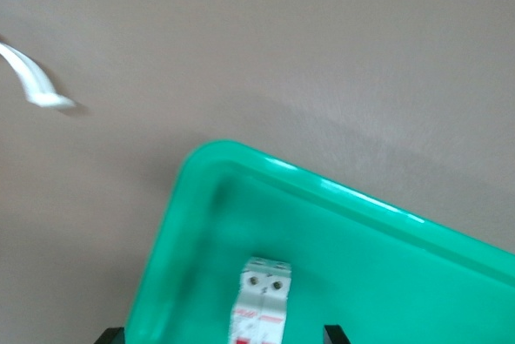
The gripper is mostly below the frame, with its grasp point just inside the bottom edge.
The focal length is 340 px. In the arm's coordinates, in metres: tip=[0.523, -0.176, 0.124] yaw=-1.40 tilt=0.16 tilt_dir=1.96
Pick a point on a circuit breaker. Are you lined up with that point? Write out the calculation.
Circuit breaker: pixel (258, 313)
Spot straight below the gripper: (248, 274)
Error right in the picture ~ 0.010 m
Error up in the picture ~ -0.020 m
Picture right, in the arm's axes = (cos(yaw), sin(yaw)) = (cos(-1.40), sin(-1.40)) = (0.170, -0.985)
Picture up, in the arm's axes = (-sin(yaw), cos(yaw)) = (0.985, 0.170)
Move = error right * picture right + error up * picture up = 0.010 * (0.170, -0.985) + (-0.020) * (0.985, 0.170) = (-0.018, -0.013) m
New position = tip + move = (0.523, -0.176) + (-0.018, -0.013) = (0.505, -0.189) m
Length of the move = sqrt((-0.018)**2 + (-0.013)**2) = 0.022 m
Lined up (within 0.02 m)? 0.022 >= 0.02, so no
